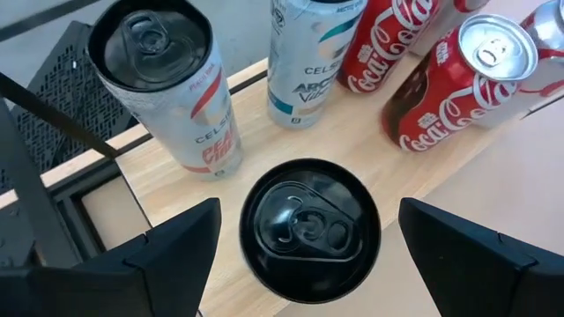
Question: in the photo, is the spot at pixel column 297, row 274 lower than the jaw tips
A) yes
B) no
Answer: A

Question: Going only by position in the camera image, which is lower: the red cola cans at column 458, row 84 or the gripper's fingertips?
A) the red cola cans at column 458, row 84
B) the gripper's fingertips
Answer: B

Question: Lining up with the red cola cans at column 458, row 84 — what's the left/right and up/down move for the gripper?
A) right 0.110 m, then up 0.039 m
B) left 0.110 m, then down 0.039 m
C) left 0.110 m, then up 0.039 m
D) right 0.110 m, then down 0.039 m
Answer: A

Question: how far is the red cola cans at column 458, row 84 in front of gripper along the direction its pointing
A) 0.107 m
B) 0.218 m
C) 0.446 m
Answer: A

